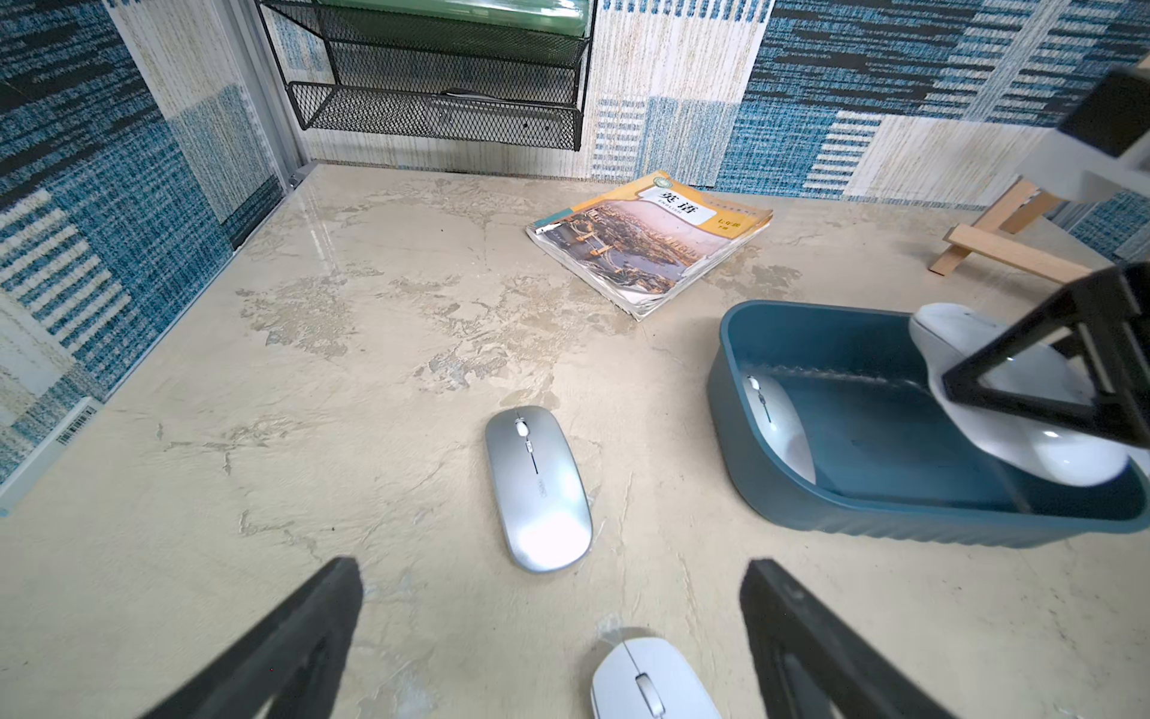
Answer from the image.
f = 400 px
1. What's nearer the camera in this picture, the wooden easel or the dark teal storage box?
dark teal storage box
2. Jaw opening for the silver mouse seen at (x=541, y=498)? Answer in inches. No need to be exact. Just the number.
2
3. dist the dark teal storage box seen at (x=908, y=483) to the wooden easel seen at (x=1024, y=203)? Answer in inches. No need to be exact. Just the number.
15
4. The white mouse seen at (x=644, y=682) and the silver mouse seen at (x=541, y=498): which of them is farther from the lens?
silver mouse
